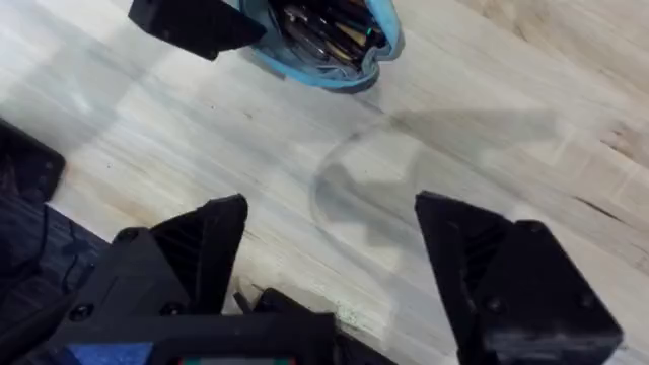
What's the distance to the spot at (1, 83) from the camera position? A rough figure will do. 18 inches
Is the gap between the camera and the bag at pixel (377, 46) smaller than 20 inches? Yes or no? Yes
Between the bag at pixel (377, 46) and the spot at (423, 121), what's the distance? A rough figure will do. 4 inches
